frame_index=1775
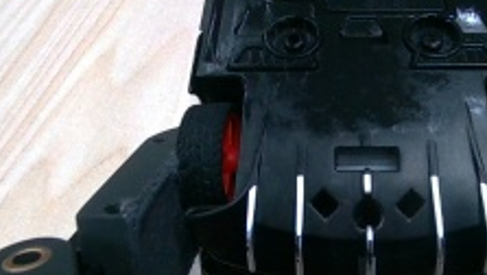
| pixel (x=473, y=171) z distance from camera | 68mm |
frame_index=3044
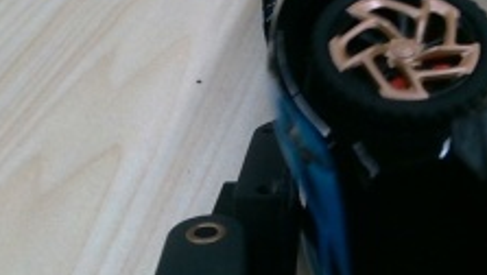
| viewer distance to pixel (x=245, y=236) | 70mm |
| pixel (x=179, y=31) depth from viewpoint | 158mm |
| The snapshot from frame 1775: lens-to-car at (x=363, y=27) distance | 82mm |
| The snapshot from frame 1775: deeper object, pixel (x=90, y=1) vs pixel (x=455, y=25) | pixel (x=90, y=1) |
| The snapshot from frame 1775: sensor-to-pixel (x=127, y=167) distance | 81mm |
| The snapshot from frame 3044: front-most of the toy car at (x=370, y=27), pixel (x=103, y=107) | the toy car at (x=370, y=27) |
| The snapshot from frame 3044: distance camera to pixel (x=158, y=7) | 167mm |
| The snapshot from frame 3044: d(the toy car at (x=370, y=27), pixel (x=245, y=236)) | 35mm |
